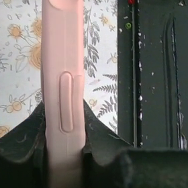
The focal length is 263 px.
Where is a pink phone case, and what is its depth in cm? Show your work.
Location: (63, 40)
Endpoints: (41, 67), (83, 66)
Apparent size = √((83 - 41)² + (67 - 66)²) = 42 px
Real size ≈ 1.2 cm
Distance = focal length × real size / apparent size = 263 × 1.2 / 42 = 7.5 cm
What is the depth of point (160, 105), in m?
0.38
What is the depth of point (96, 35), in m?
0.39
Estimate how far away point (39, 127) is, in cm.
9.8
